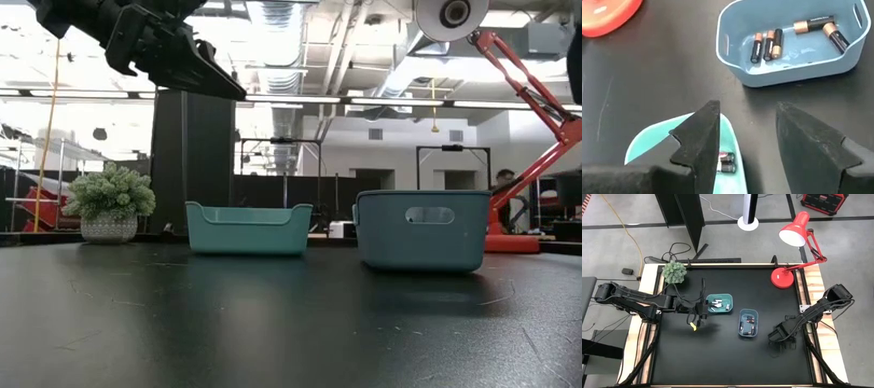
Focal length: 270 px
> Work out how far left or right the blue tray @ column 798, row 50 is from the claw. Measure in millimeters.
right: 78 mm
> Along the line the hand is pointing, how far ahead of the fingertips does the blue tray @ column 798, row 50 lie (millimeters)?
220 mm
